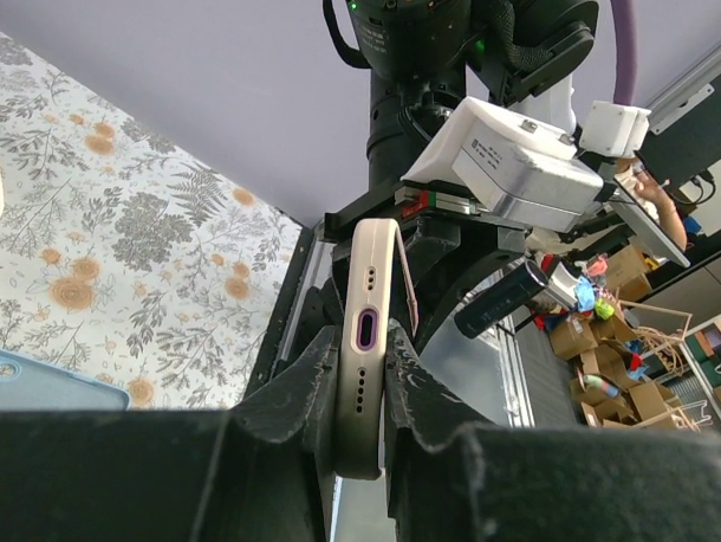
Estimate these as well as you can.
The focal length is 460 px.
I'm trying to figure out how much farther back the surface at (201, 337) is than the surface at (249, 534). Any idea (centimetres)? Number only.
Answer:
55.5
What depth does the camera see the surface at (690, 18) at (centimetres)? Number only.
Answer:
66.9
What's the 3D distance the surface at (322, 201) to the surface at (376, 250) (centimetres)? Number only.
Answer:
81.8
